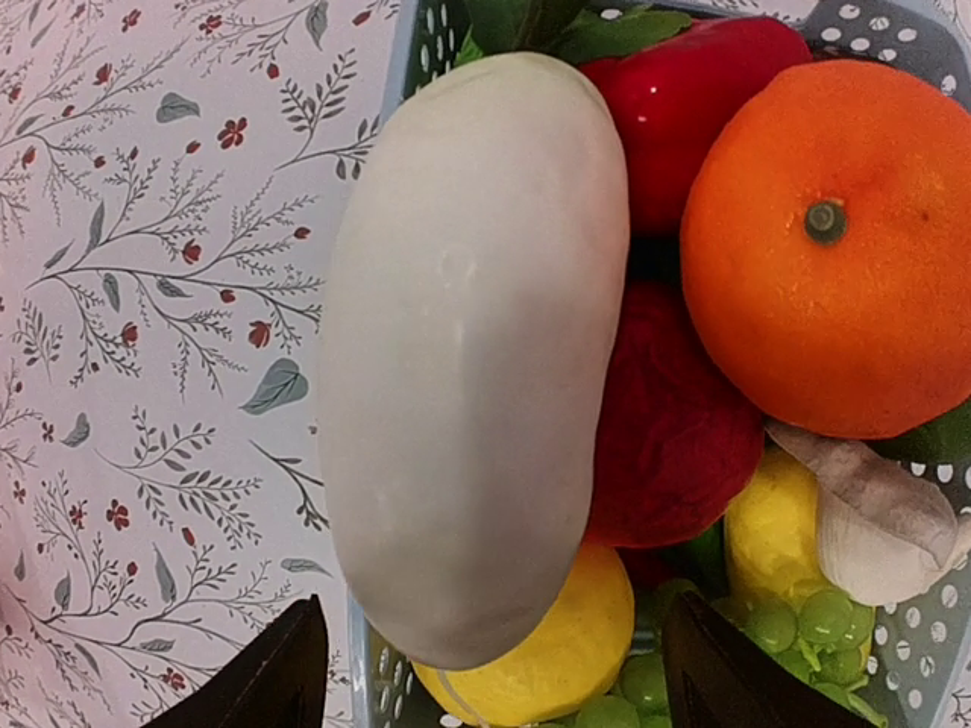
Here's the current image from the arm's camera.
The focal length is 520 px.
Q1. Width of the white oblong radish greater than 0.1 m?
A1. No.

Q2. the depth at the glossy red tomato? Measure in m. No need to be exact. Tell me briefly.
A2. Somewhere near 0.10 m.

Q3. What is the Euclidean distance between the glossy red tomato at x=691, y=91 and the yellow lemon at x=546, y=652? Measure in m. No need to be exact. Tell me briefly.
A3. Approximately 0.14 m.

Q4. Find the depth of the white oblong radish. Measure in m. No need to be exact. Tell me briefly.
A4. 0.08 m, roughly.

